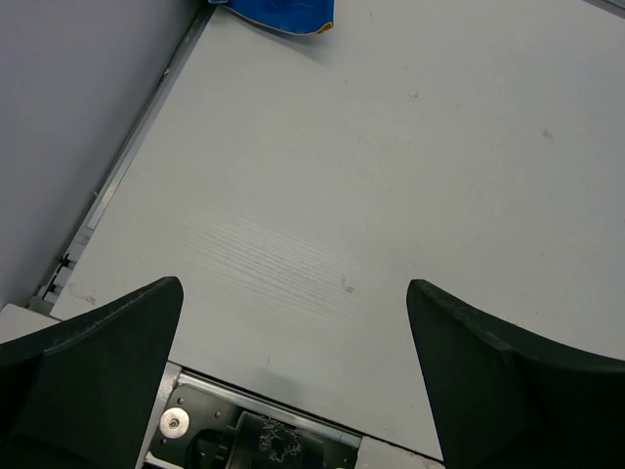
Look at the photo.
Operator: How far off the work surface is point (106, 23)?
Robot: 91 mm.
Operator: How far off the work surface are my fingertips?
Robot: 275 mm.
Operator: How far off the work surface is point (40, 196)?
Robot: 46 mm.
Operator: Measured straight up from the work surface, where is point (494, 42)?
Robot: 0 mm.
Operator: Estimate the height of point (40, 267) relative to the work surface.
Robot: 0 mm.
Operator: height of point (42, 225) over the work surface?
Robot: 20 mm.
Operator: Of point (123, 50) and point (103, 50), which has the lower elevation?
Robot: Point (123, 50).
